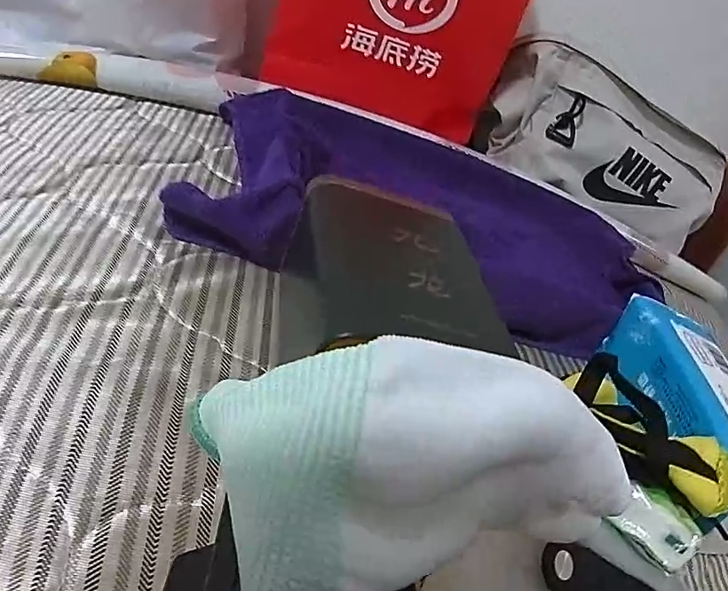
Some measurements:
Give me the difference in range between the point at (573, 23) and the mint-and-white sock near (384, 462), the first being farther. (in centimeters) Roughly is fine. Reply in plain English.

by 51 cm

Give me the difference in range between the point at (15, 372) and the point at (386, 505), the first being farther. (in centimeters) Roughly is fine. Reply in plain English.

by 9 cm

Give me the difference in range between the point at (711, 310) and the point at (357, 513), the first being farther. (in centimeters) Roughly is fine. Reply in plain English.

by 55 cm

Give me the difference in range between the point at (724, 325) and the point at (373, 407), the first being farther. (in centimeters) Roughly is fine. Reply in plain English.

by 53 cm

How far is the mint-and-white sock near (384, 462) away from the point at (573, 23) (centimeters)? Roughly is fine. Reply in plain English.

It's about 69 cm.

